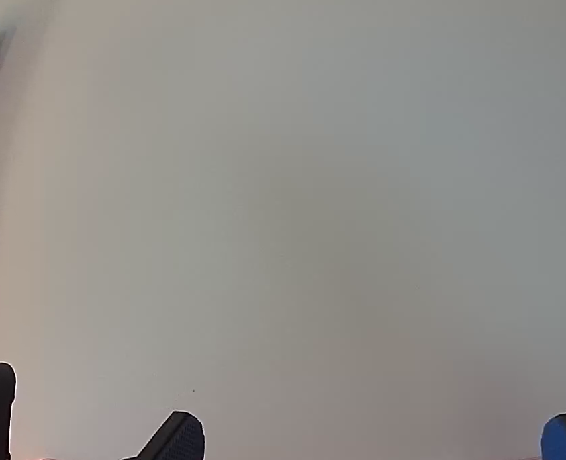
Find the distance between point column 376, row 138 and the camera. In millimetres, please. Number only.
569

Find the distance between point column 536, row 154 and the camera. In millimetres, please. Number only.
508

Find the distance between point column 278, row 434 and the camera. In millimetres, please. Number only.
515

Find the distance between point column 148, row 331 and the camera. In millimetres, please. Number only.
596

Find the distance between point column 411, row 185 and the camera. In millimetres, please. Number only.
542

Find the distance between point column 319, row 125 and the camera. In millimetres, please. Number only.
595

